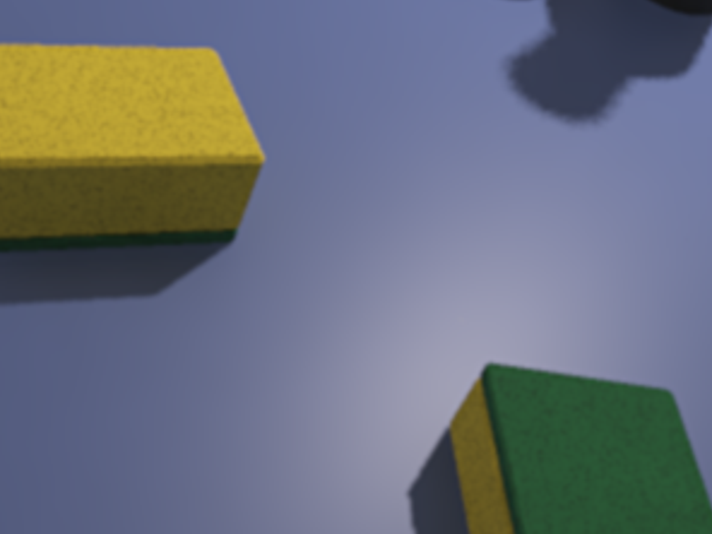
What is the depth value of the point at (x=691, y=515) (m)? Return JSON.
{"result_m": 0.387}

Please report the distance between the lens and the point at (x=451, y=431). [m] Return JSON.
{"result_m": 0.420}

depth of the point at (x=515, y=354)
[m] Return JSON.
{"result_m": 0.459}

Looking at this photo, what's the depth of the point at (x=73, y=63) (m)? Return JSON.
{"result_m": 0.426}

